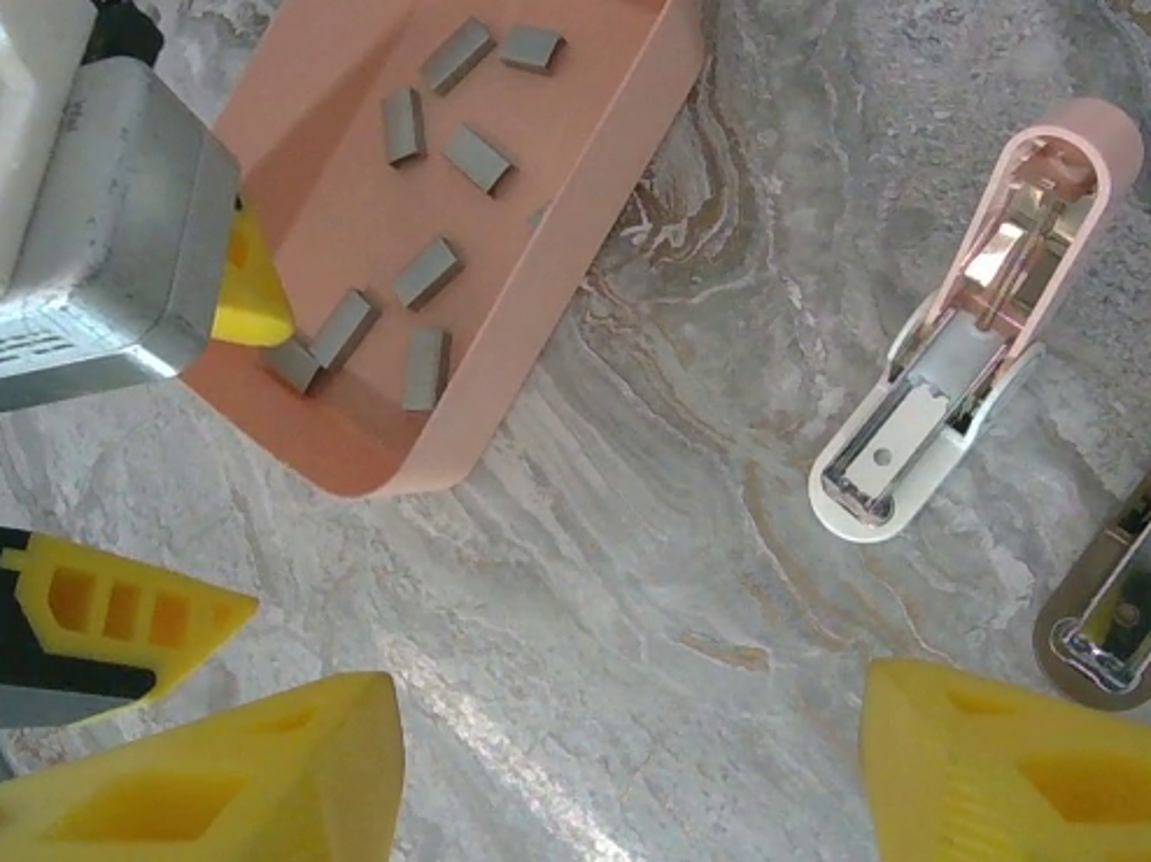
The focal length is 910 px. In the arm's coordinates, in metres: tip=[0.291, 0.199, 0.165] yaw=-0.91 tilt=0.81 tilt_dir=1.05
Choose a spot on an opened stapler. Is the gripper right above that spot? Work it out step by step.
Opened stapler: pixel (968, 329)
Going straight down, the gripper lands at: (851, 662)
Offset right in the image: about 0.037 m
Offset up in the image: about 0.074 m
Image right, in the arm's axes = (cos(yaw), sin(yaw)) = (cos(-0.91), sin(-0.91)) = (0.614, -0.790)
Image up, in the arm's axes = (-sin(yaw), cos(yaw)) = (0.790, 0.614)
Move = offset right * image right + offset up * image up = 0.037 * (0.614, -0.790) + 0.074 * (0.790, 0.614) = (0.081, 0.016) m
Goal = tip + move = (0.291, 0.199) + (0.081, 0.016) = (0.372, 0.215) m
Length of the move = sqrt(0.081^2 + 0.016^2) = 0.083 m
Lined up (within 0.02 m)? 0.083 >= 0.02, so no
